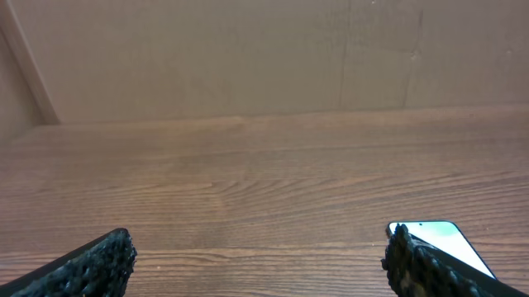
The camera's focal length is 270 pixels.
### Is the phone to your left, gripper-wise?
no

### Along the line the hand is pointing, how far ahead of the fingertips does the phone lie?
approx. 149mm

